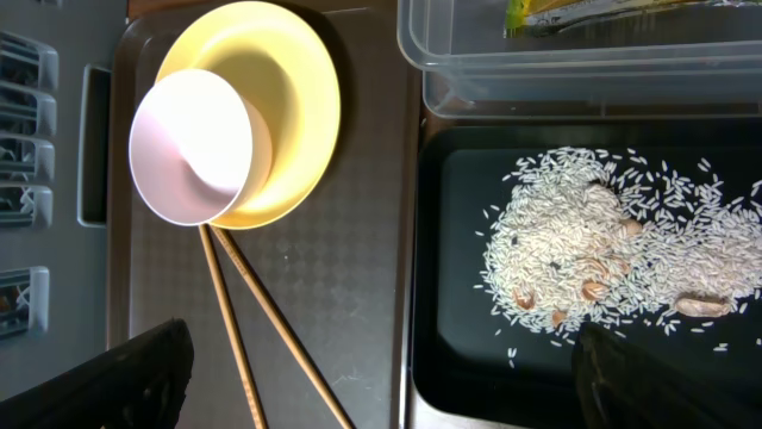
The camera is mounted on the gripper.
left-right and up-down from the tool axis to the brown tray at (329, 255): 41 mm to the left, 92 mm down.
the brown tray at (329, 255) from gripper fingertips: 224 mm.
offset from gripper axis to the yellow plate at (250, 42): 110 mm to the left, 67 mm up.
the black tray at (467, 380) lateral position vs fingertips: 65 mm to the right.
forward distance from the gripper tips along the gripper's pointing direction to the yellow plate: 285 mm.
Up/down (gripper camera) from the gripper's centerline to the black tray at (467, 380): Down.
